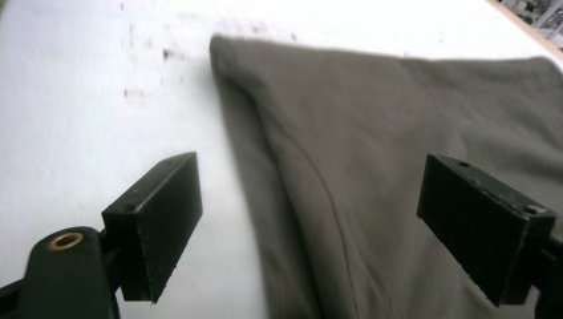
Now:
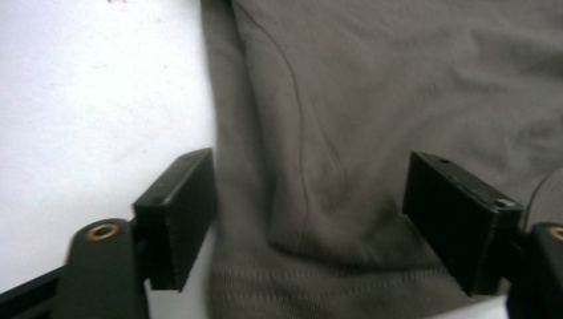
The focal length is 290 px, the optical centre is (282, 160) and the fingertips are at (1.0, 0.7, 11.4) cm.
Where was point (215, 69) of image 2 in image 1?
[248, 180]
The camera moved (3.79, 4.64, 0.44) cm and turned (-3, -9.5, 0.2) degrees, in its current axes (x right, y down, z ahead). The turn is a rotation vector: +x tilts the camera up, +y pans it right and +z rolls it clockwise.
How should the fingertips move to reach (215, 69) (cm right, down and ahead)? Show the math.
Match in image 1: (248, 180)
Lens distortion: small
Corrected for the turn = (248, 180) rotated by (3, 9.5, -0.2) degrees = (296, 165)
Parallax in y = 165 - 69 = 96 px
Pixels from centre = 165 - 160 = 5 px
Depth = (focal length * move down - pixels from centre * move ahead) / parallax = (290 * 4.64 - 5 * 0.44) / 96 = (1345.6 - 2.2) / 96 = 1343.4 / 96 = 14.0 cm
Right of the camera = (x - centre x) * depth / focal length = (215 - 282) * 14.0 / 290 = -3.2 cm
Down from the camera = (y - centre y) * depth / focal length = (69 - 160) * 14.0 / 290 = -4.4 cm
Offset = (right, down, depth) - fingertips = (-3.2, -4.4, 14.0) - (1.0, 0.7, 11.4) = (-4.2, -5.1, 2.6) cm
Between the fingers? no
